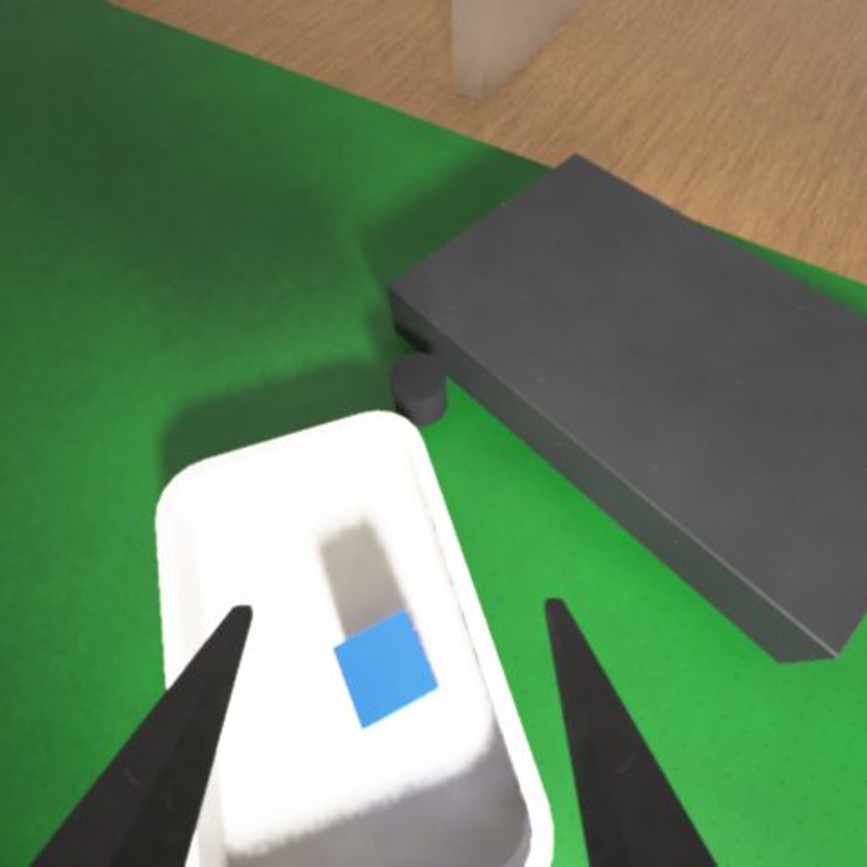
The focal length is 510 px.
To line the gripper up with the cube at pixel (385, 669) in its own frame, it must move 6 centimetres down.
To line the gripper up with pixel (425, 779) in its own frame, it must move 11 centimetres down.
To line the gripper up with the tray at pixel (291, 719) in its own frame, it must move 10 centimetres down.
